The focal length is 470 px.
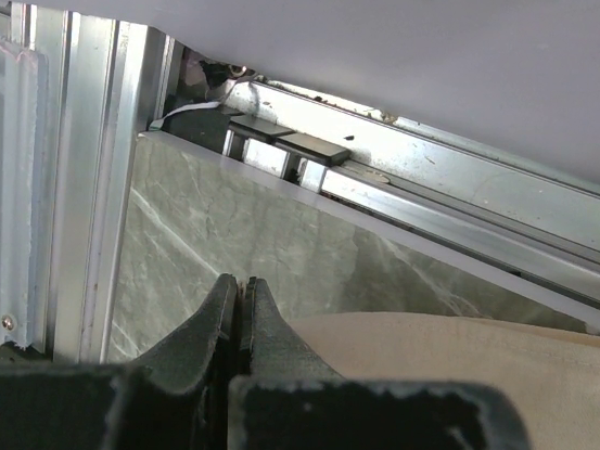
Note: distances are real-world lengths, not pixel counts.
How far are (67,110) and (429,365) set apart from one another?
0.20 meters

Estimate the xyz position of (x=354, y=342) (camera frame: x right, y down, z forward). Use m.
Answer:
(0.020, 0.043, 0.172)

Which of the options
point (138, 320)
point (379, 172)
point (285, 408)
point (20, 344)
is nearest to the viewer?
point (285, 408)

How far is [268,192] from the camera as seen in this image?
7.76 inches

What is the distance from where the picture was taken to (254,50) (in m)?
0.22

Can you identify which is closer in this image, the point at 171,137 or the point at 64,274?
the point at 171,137

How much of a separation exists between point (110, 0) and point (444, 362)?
0.20m

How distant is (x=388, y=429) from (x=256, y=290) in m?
0.10

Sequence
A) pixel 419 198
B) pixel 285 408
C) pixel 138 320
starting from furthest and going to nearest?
1. pixel 138 320
2. pixel 419 198
3. pixel 285 408

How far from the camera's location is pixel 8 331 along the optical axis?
29.2 centimetres

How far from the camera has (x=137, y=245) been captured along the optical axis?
0.23 metres

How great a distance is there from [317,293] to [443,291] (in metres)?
0.05

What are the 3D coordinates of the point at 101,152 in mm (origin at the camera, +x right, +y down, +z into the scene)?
(-99, -36, 227)

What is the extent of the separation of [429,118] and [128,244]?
0.16 metres

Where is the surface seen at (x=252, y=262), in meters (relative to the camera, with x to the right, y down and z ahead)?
(-0.022, 0.017, 0.209)

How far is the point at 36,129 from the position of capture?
0.777ft

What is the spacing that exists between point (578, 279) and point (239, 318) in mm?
134

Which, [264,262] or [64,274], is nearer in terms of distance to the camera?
[264,262]

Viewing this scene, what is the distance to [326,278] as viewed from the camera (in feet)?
0.64

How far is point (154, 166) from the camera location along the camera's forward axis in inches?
8.61

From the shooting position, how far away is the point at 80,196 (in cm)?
24.0

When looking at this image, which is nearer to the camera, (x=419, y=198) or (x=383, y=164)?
(x=419, y=198)

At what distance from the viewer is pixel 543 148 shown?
0.635 feet
